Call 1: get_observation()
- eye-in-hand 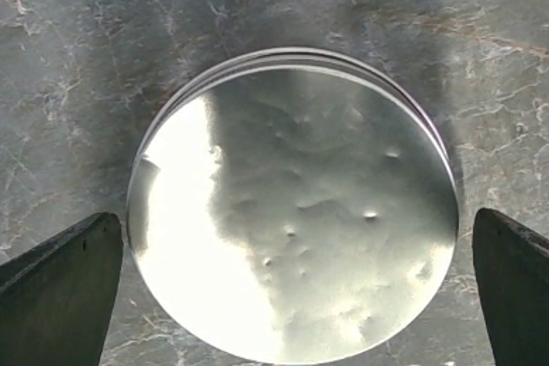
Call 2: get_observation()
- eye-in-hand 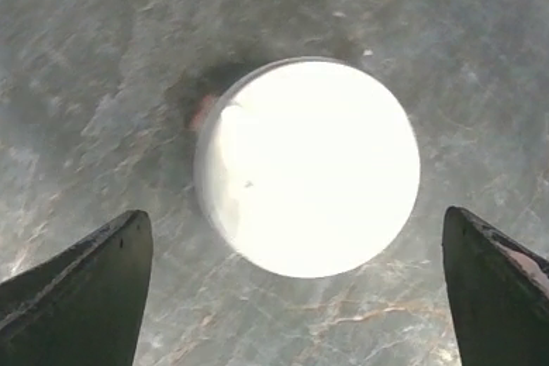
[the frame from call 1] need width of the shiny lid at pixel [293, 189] Looks like 8.1 cm.
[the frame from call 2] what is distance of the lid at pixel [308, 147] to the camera 22.9 cm from the camera.
